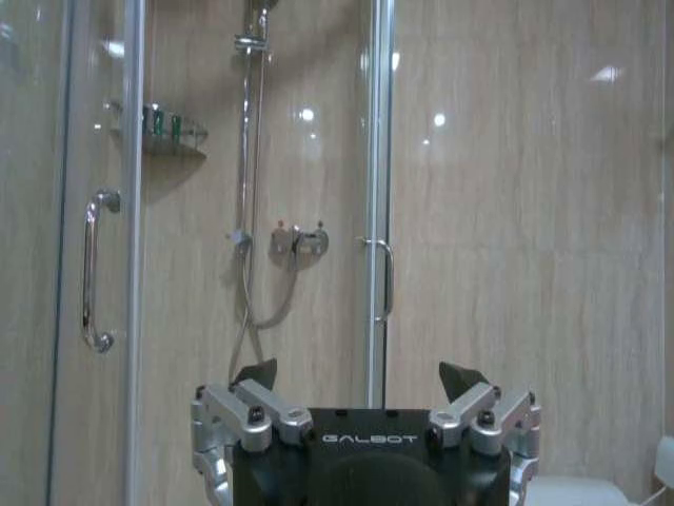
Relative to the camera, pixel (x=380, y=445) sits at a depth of 12.9 cm.
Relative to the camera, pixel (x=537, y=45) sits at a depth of 127.7 cm.
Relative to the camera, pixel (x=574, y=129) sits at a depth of 126.6 cm.
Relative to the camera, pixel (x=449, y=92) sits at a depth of 126.8 cm.
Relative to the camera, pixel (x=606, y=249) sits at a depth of 124.5 cm.
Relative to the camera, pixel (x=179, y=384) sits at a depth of 118.4 cm.
